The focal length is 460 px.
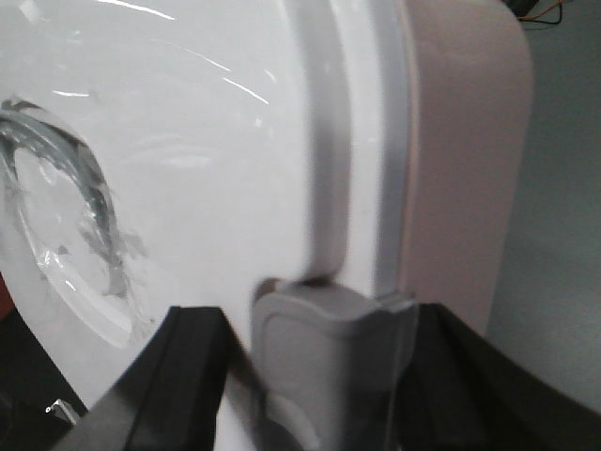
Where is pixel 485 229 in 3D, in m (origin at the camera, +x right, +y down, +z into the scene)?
(0.045, 0.005, 0.116)

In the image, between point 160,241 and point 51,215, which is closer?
point 160,241

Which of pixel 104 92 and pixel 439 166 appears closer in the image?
pixel 439 166

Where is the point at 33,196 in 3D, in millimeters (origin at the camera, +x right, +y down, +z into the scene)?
(-133, -6, 233)

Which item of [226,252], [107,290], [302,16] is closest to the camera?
[302,16]

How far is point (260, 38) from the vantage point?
3.48 inches

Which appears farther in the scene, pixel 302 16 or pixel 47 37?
pixel 47 37

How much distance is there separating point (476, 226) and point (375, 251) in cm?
3.5

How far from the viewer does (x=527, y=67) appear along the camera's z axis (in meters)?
0.109

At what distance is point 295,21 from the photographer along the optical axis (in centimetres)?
8.3

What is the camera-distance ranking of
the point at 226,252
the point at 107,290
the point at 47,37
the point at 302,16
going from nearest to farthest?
the point at 302,16 → the point at 226,252 → the point at 47,37 → the point at 107,290

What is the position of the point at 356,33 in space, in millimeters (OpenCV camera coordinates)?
(10, -31, 83)

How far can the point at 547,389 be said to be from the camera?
2.99 inches

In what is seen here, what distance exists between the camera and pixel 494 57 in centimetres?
9.9

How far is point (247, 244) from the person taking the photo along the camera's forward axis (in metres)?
0.107

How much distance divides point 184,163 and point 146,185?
2.7 centimetres

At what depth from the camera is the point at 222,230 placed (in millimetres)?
115

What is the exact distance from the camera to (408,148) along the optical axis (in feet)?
0.283

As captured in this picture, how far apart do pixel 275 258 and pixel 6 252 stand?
0.926 ft

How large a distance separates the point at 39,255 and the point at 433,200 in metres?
0.269

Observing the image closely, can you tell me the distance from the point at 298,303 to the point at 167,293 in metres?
0.079

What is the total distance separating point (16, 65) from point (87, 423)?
15.8 centimetres

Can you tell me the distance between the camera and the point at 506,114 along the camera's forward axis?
0.106 meters
